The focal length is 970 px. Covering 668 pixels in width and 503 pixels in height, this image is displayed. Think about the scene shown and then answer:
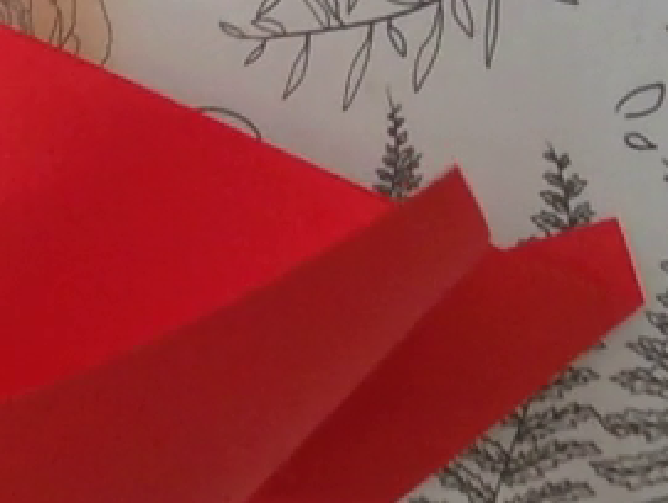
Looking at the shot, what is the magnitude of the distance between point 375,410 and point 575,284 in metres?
0.03

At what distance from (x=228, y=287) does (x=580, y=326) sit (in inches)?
1.57

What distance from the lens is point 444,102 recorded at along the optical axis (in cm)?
11.2

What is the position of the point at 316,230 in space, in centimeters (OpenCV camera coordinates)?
(-0.2, -0.2, 11.2)

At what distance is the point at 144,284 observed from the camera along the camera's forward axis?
0.11 m

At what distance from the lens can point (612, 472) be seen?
11.3 centimetres

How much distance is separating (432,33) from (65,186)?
4.6 cm

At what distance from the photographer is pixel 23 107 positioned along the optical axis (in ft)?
0.37

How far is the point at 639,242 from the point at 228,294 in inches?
1.81

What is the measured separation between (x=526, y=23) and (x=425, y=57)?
0.037ft

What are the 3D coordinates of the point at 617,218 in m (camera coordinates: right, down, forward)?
(0.031, -0.003, 0.111)

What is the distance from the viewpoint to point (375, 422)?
0.11m

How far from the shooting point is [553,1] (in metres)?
0.11

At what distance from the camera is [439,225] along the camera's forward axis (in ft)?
0.36

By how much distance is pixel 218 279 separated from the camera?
0.369 feet

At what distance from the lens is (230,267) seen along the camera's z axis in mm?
112

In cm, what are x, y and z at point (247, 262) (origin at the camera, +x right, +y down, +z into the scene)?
(-1.0, 0.1, 11.2)

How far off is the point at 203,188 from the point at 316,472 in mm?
36
